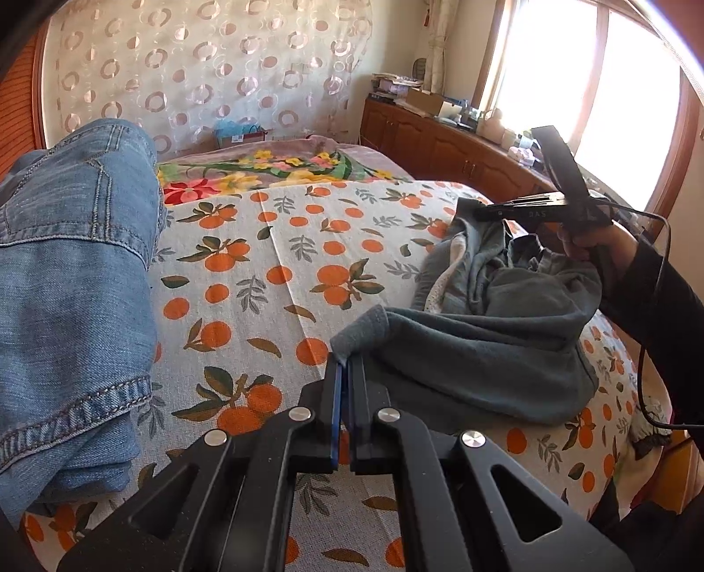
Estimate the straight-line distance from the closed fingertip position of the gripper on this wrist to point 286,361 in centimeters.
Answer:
5.0

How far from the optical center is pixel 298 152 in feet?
3.81

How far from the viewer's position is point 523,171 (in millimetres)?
1062

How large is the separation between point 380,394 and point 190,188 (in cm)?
99.6

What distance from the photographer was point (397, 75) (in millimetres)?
1596

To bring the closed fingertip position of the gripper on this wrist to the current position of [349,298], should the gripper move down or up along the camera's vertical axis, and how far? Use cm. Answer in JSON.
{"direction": "up", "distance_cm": 3.2}

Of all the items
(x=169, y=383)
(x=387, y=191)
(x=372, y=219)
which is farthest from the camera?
(x=387, y=191)

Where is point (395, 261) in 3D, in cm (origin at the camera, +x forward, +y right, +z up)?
(25.6, 4.8, 3.2)

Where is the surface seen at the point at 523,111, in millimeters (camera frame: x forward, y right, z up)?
(1229, 1215, 1254)

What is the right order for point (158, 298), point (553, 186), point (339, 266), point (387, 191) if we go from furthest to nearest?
point (553, 186)
point (387, 191)
point (339, 266)
point (158, 298)

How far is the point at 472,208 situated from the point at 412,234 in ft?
0.29

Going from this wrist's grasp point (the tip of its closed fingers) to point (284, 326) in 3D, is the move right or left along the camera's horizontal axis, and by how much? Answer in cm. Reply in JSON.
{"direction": "left", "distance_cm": 4.1}

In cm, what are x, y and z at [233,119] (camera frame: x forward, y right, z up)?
(147.8, -77.6, 122.3)

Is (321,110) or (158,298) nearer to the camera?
(158,298)

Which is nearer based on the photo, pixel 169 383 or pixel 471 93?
pixel 169 383

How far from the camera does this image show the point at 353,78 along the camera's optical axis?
162.2 centimetres

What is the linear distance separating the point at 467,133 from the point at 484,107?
0.49 m

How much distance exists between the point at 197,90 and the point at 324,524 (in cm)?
204.9

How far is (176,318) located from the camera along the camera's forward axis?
167 mm

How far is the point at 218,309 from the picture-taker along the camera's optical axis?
0.18 m

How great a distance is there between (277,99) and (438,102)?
1110mm

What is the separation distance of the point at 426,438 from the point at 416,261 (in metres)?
0.22

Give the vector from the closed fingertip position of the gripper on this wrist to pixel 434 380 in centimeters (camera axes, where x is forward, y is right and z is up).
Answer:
(1.9, 5.3, -1.6)

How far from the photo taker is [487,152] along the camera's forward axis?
1208 mm

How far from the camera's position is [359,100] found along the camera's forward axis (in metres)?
1.79

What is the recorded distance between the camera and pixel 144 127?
1.15 metres

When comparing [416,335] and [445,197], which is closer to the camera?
[416,335]
